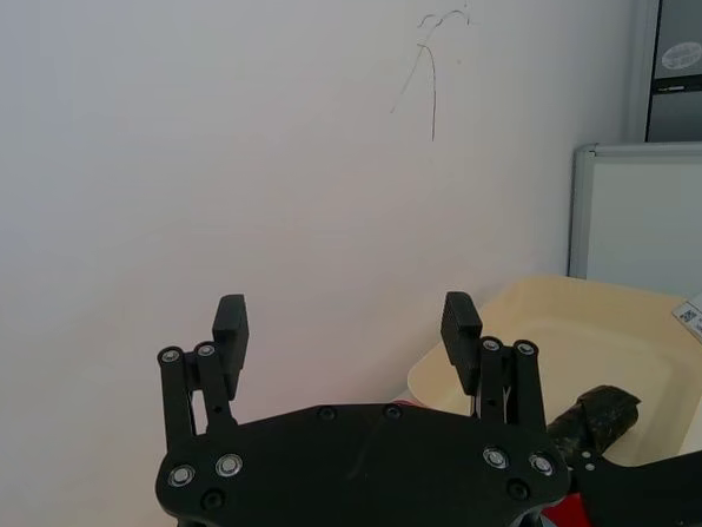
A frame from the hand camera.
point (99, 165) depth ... 30.6 cm
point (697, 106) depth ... 86.3 cm
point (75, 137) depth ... 29.2 cm
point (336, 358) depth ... 52.3 cm
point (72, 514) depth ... 33.2 cm
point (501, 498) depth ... 10.3 cm
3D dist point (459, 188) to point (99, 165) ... 44.5 cm
